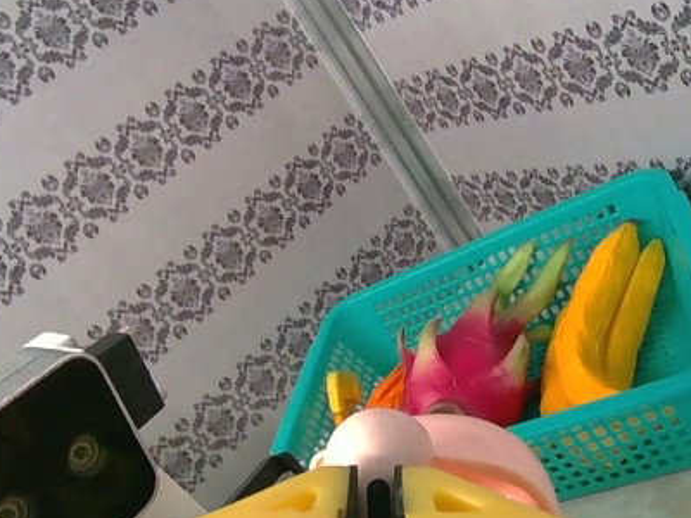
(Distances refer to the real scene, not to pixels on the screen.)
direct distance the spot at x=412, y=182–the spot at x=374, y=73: 0.138 m
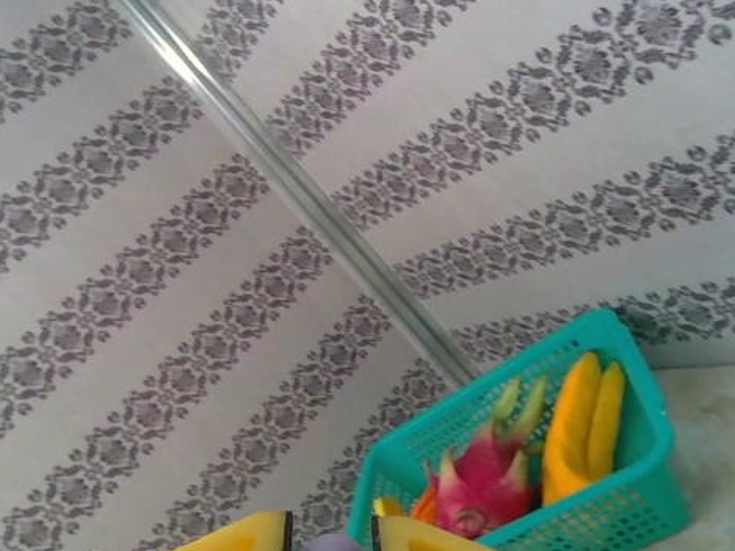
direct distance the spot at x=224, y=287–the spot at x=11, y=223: 0.266 m
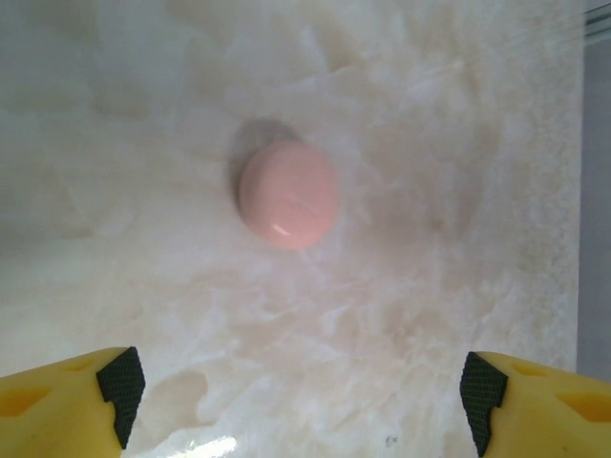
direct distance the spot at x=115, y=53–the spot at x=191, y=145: 0.041 m
